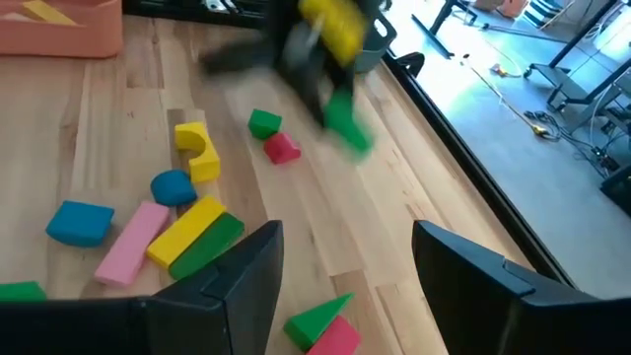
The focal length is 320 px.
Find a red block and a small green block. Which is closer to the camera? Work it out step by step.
Red block: at (281, 149), depth ~ 38.4 cm
Small green block: at (224, 231), depth ~ 30.0 cm
Compare the depths: 30.0 < 38.4
Closer to the camera: small green block
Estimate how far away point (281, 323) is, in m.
0.28
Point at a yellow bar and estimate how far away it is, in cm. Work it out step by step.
Position in the image: (178, 237)
Endpoints: (154, 260), (215, 200)
Size in the image = sqrt((215 - 154)**2 + (260 - 200)**2) = 86 px
Actual size ~ 7.5 cm
Distance = focal length * actual size / size in the image = 320 * 7.5 / 86 = 27.9 cm
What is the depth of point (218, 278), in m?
0.07
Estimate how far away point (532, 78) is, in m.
3.27
